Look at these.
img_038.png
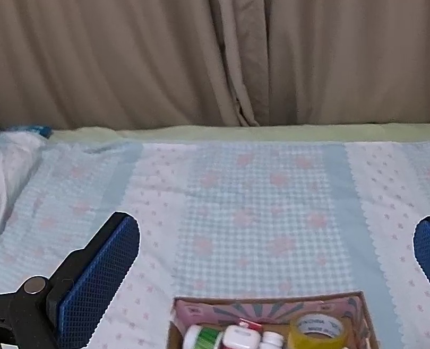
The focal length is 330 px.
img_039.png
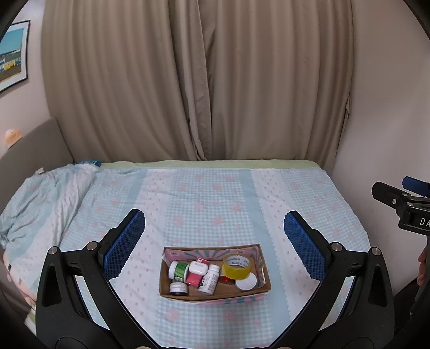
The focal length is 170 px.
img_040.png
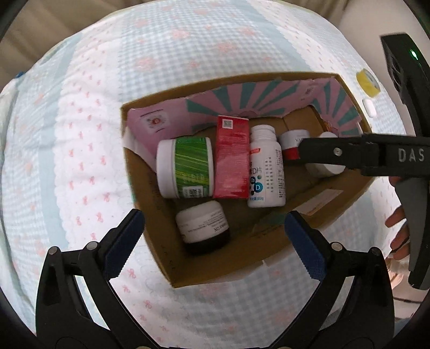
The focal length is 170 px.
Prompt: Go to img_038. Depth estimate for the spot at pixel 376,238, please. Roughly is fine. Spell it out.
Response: Twenty-five inches.

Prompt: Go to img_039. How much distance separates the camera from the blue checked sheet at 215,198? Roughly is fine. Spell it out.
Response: Thirty-one inches.

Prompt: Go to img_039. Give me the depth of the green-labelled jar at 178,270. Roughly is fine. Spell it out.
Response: Eighteen inches.

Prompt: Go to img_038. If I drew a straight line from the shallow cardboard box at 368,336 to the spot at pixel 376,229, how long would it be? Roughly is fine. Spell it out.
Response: Twelve inches.

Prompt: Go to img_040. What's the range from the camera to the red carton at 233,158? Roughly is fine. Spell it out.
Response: Seven inches.

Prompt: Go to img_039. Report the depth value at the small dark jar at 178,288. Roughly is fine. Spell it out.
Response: Sixteen inches.

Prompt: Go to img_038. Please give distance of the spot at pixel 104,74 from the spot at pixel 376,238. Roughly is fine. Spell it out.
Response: Thirty-six inches.

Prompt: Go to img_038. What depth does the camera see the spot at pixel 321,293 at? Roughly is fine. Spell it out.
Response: Twenty-two inches.

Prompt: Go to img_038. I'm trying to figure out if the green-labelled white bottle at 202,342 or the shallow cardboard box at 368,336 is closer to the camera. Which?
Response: The shallow cardboard box.

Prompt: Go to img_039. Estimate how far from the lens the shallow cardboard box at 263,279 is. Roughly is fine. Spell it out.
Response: Fifteen inches.

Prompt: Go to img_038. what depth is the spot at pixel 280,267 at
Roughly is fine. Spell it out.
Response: Twenty-five inches.

